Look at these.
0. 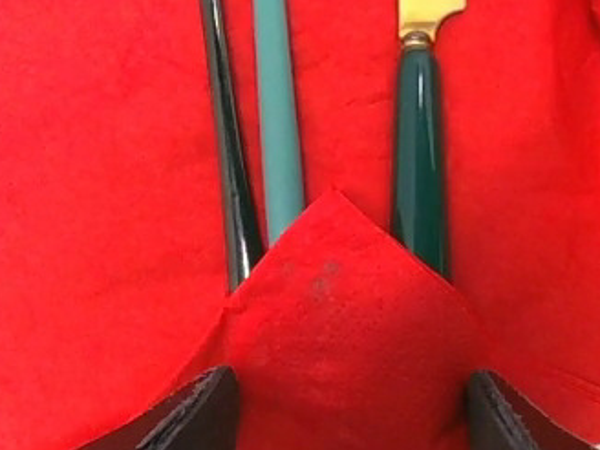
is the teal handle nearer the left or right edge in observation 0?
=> right
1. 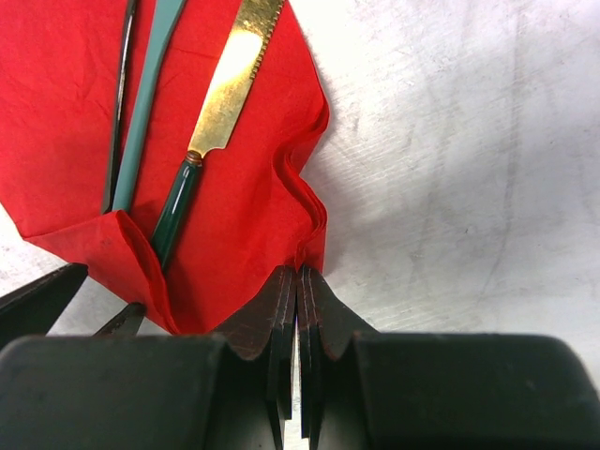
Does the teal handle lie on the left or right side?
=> left
